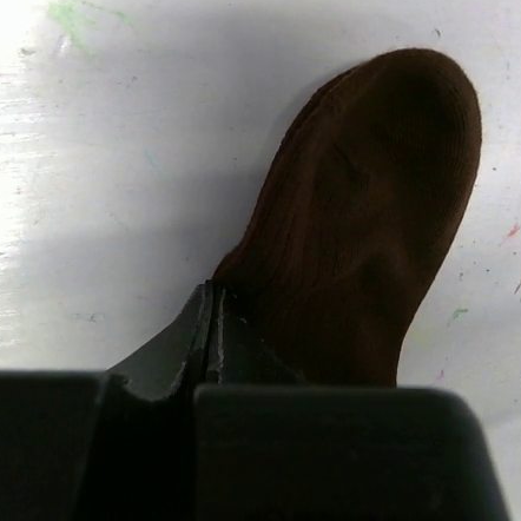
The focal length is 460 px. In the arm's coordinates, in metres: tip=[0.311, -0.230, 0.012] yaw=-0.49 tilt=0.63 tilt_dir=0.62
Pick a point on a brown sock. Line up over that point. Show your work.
Brown sock: pixel (332, 268)
Spot straight below the gripper: (213, 289)
Gap right in the image ≈ 0.041 m
Gap up in the image ≈ 0.005 m
Image right, in the arm's axes = (cos(yaw), sin(yaw)) = (cos(-0.49), sin(-0.49)) = (0.882, -0.471)
Image up, in the arm's axes = (-sin(yaw), cos(yaw)) = (0.471, 0.882)
Move = gap right × image right + gap up × image up = 0.041 × (0.882, -0.471) + 0.005 × (0.471, 0.882) = (0.039, -0.015) m
Goal = tip + move = (0.311, -0.230) + (0.039, -0.015) = (0.350, -0.245) m
Length of the move = √(0.039² + (-0.015)²) = 0.042 m
Lined up before moving (within 0.02 m)? 0.042 ≥ 0.02, so no
